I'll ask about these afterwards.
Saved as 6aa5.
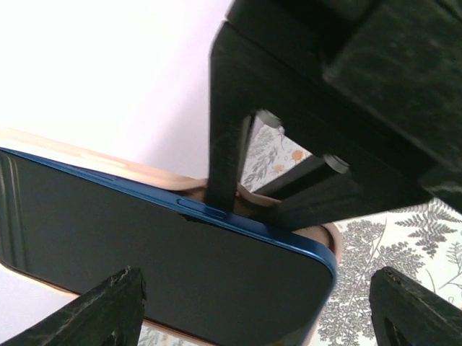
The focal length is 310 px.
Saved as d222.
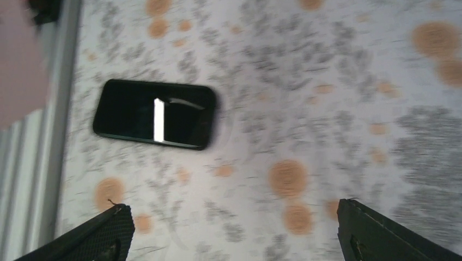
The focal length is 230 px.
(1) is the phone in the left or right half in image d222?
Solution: Left.
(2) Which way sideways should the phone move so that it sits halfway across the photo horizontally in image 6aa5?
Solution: Right.
